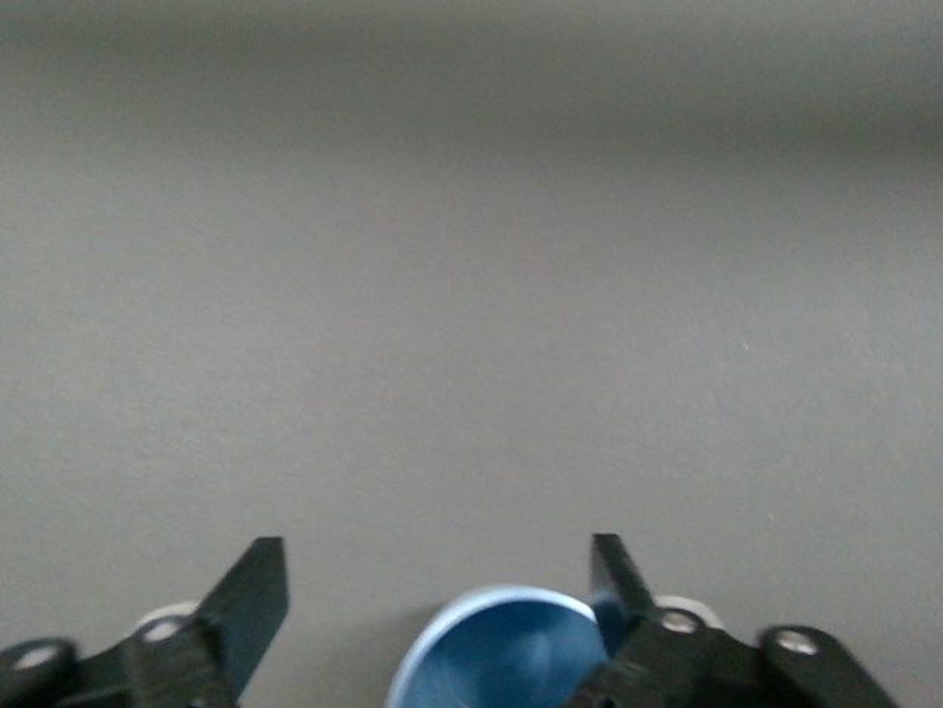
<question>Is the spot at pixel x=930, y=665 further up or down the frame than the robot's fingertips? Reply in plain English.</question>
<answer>In the frame, the spot at pixel x=930, y=665 appears further down.</answer>
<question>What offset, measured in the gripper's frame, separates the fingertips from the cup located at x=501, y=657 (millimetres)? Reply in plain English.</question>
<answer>22 millimeters right, 78 millimeters down and 83 millimeters forward, relative to the hand.</answer>
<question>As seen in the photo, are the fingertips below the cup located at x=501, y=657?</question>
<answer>No.</answer>
